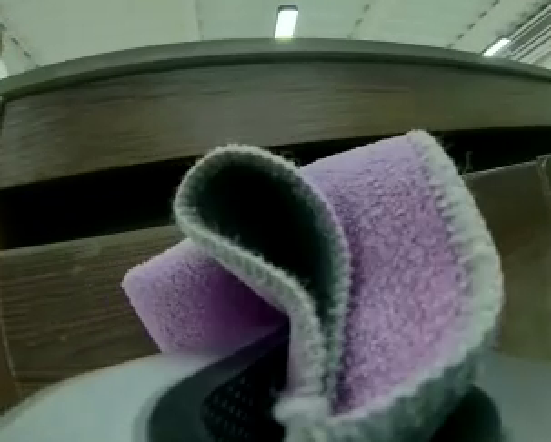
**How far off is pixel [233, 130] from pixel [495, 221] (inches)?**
6.9 inches

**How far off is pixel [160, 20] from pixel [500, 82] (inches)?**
123.4 inches

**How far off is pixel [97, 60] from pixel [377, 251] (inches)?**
6.5 inches

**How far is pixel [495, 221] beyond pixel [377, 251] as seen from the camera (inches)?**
2.8 inches

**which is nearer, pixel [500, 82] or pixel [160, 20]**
Pixel [500, 82]

